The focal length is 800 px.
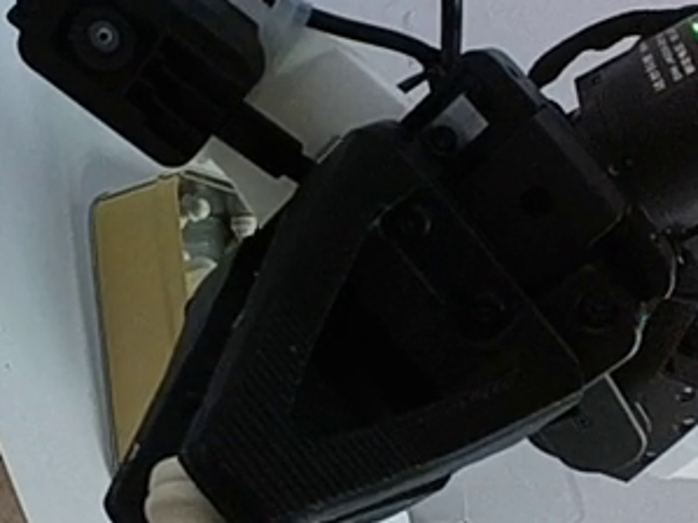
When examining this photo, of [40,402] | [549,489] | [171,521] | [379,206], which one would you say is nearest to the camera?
[171,521]

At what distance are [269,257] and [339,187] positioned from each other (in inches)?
0.73

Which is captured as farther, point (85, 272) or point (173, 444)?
point (85, 272)

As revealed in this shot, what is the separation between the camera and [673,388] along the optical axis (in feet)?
0.850

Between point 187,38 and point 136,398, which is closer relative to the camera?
point 187,38

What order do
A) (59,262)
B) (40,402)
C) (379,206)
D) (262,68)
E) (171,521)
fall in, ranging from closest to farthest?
(171,521) < (379,206) < (262,68) < (40,402) < (59,262)

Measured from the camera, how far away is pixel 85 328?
1.256 ft

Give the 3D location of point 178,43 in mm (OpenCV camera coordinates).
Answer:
(-35, -45, 158)

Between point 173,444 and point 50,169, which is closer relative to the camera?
point 173,444

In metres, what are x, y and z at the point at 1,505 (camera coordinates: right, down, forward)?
(-0.133, 0.099, 0.282)

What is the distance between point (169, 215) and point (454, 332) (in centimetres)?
26.2

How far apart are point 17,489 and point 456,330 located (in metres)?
0.256

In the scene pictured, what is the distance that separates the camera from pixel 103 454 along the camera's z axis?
0.376 m

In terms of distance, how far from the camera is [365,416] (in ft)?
0.495

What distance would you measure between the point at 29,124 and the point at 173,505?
0.327 metres

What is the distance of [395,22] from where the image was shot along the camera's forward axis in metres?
0.640

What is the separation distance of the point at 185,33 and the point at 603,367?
0.107 m

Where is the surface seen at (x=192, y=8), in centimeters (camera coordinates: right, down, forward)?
(-3.2, -5.3, 15.8)

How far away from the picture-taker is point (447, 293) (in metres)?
0.147

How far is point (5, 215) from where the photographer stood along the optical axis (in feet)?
1.145

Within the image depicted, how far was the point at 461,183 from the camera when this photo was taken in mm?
155

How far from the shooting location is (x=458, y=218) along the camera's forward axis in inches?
5.81

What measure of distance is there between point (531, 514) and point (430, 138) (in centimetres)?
63.3
